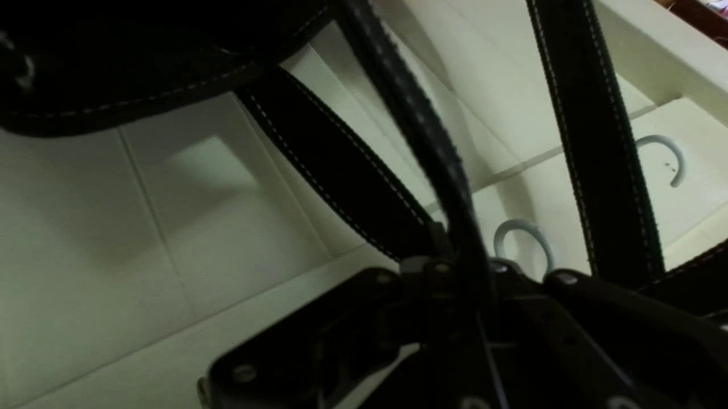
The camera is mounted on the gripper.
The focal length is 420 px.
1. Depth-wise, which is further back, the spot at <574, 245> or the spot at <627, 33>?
the spot at <627, 33>
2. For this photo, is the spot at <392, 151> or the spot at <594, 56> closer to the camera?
the spot at <594, 56>
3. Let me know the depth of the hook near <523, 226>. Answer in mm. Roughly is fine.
roughly 270mm
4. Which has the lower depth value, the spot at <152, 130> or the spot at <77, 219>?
the spot at <77, 219>
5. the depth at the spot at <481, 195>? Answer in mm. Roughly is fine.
roughly 286mm
